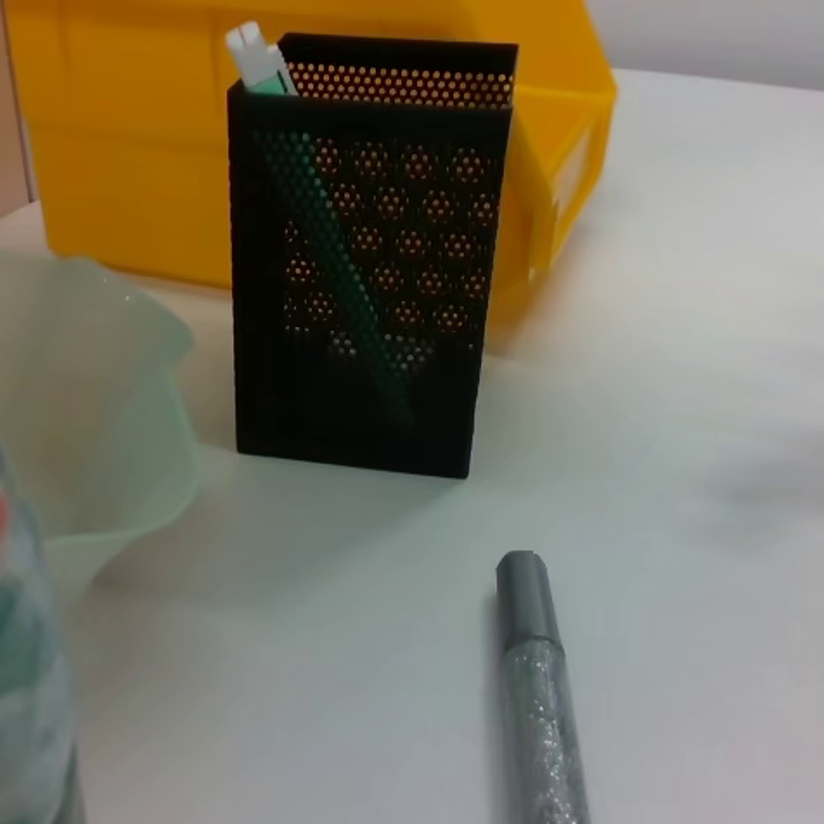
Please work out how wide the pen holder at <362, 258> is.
roughly 7.0 cm
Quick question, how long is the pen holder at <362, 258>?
That's around 12.9 cm.
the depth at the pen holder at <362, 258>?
Approximately 28.5 cm.
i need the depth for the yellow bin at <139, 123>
The camera is 39.6 cm from the yellow bin at <139, 123>.
